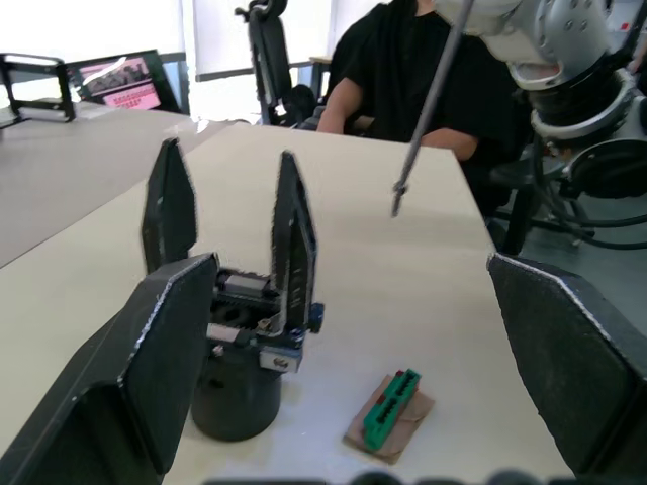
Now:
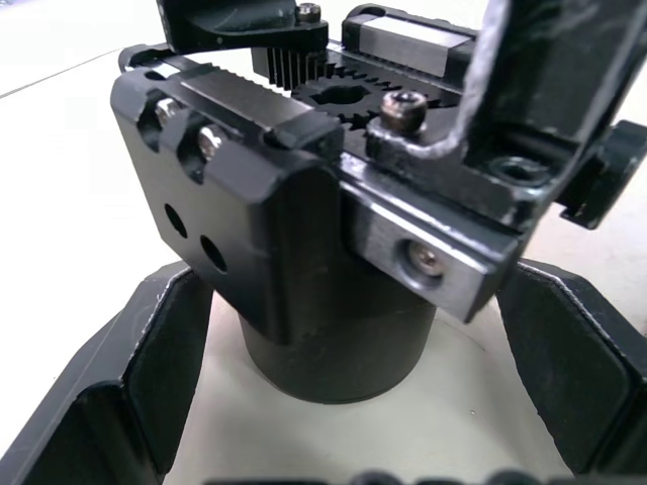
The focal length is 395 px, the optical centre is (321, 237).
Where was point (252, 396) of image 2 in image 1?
[193, 450]
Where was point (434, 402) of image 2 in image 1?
[279, 435]
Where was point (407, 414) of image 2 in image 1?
[267, 443]
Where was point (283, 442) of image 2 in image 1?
[211, 466]
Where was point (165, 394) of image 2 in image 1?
on the gripper
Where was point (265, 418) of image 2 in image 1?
[201, 458]
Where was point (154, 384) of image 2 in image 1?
on the gripper
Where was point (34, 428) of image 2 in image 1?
on the gripper
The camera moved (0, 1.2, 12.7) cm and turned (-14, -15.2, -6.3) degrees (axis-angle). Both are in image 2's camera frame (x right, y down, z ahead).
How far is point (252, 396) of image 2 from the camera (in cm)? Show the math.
Same point in image 1: (193, 450)
Lens distortion: small
With the camera's turn undone = (193, 450) rotated by (14, 15.2, 6.3) degrees = (294, 323)
Parallax in y = 323 − 396 = -73 px
Pixels from centre = 323 − 237 = 86 px
Depth = (focal length × move down − pixels from centre × move ahead) ÷ parallax = (395 × 1.2 − 86 × 12.7) ÷ (-73) = (474 − 1092.2) ÷ (-73) = -618.2 ÷ (-73) = 8.5 cm
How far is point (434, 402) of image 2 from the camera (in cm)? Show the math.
Same point in image 1: (279, 435)
Lens distortion: small
With the camera's turn undone = (279, 435) rotated by (14, 15.2, 6.3) degrees = (369, 326)
Parallax in y = 326 − 402 = -76 px
Pixels from centre = 326 − 237 = 89 px
Depth = (focal length × move down − pixels from centre × move ahead) ÷ parallax = (395 × 1.2 − 89 × 12.7) ÷ (-76) = (474 − 1130.3) ÷ (-76) = -656.3 ÷ (-76) = 8.6 cm
